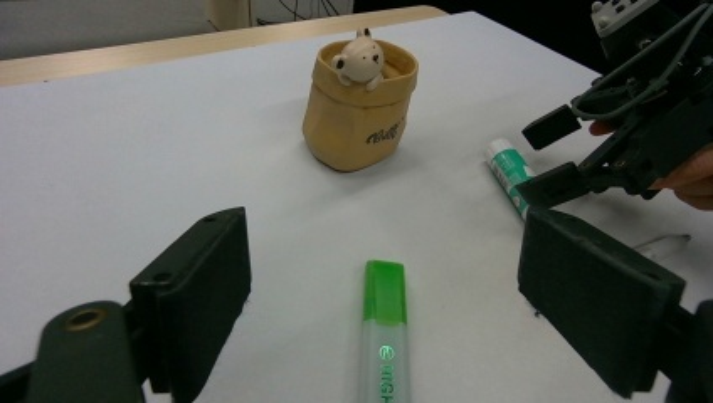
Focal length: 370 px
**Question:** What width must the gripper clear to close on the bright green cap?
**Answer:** 0.9 in

